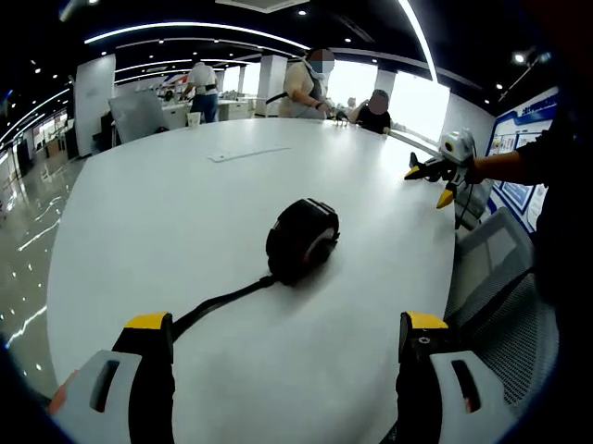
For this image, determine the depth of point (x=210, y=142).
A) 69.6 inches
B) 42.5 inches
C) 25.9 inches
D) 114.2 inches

C) 25.9 inches

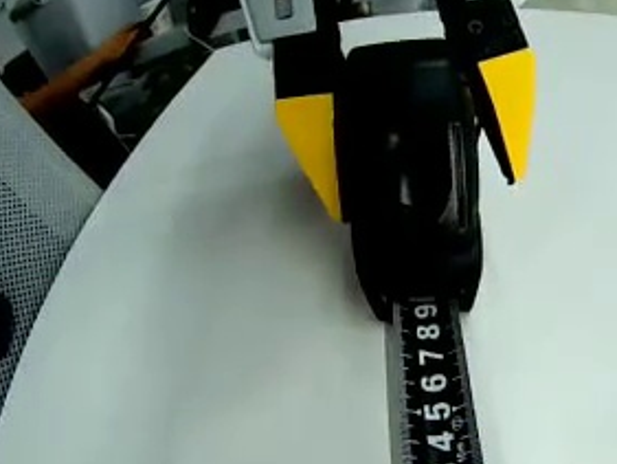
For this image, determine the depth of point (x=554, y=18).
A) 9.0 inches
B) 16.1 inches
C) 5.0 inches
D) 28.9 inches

B) 16.1 inches

